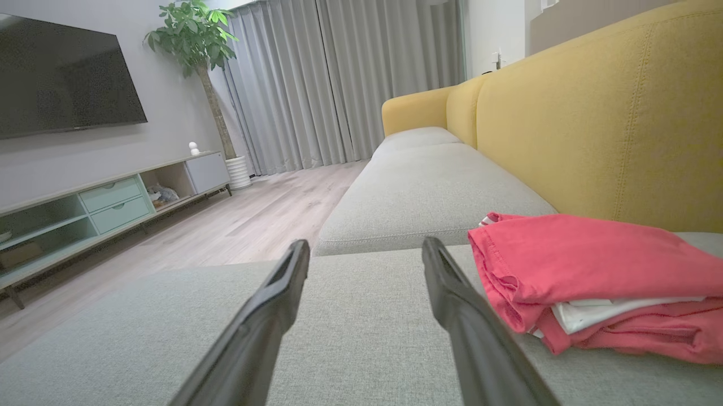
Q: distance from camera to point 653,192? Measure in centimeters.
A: Looks like 43.4 centimeters.
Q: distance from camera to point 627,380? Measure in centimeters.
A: Looks like 18.7 centimeters.
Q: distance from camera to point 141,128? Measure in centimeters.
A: Looks like 243.7 centimeters.
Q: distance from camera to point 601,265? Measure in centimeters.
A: Looks like 22.3 centimeters.
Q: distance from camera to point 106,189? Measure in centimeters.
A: Looks like 180.6 centimeters.
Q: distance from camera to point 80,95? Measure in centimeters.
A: Looks like 188.6 centimeters.
